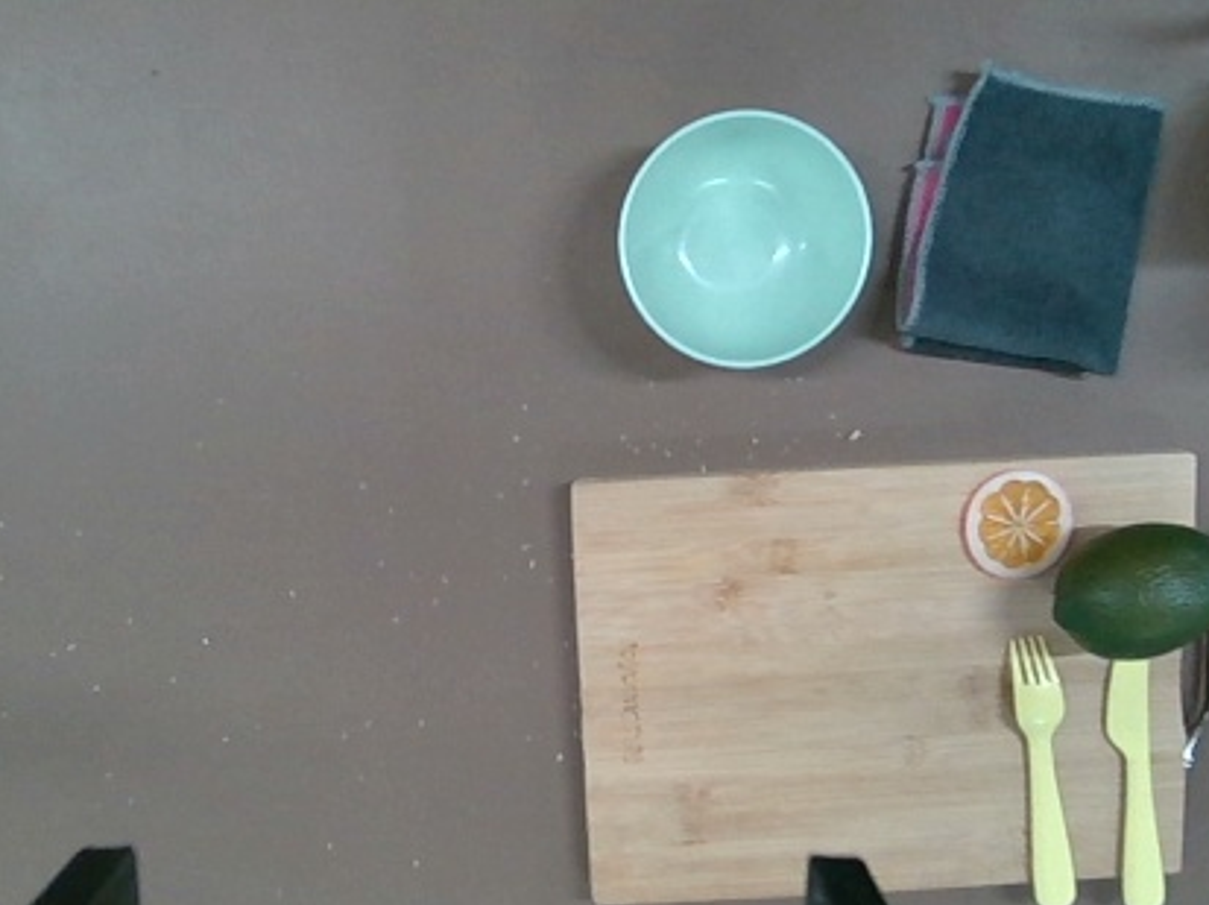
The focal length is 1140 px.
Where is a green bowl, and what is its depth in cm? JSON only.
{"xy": [747, 238], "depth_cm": 57.1}
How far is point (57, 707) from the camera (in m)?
0.623
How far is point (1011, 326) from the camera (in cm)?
56.9
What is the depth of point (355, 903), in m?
0.638
